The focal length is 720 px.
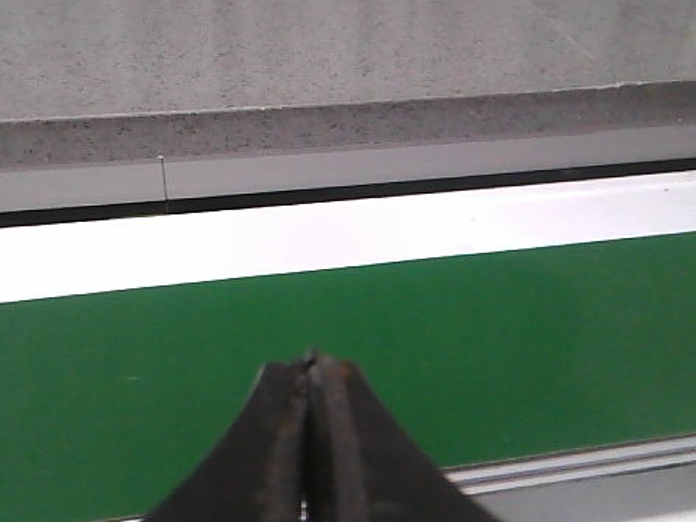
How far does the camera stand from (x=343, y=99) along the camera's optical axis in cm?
56.1

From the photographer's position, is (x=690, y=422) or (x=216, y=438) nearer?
(x=216, y=438)

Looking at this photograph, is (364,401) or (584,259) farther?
(584,259)

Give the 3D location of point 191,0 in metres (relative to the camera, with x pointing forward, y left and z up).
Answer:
(0.709, 0.155, 0.258)

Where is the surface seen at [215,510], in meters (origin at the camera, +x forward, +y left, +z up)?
(0.073, 0.013, -0.025)

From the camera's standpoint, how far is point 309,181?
61.3 cm

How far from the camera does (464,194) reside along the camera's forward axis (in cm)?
64.1

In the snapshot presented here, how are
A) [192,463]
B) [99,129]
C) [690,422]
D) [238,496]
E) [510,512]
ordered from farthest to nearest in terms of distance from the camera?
[99,129]
[510,512]
[690,422]
[192,463]
[238,496]

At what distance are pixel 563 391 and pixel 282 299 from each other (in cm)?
16.0

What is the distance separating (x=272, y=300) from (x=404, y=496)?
0.348 meters

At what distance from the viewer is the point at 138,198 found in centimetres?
58.8

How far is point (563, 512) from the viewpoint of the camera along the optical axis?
409mm

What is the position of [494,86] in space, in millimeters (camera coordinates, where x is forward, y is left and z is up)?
(591, -118, 141)

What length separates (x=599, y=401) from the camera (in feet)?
1.240

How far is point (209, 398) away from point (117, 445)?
49 millimetres

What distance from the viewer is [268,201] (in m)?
0.616

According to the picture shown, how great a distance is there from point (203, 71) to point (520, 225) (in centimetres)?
29.1

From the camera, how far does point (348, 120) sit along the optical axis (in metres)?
0.569

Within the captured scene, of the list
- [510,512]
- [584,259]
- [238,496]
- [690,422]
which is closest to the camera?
[238,496]

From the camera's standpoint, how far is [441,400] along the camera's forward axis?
37.3cm

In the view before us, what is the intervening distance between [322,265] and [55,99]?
0.238 m

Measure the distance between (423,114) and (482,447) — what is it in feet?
1.009

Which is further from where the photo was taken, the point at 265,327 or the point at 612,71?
the point at 612,71
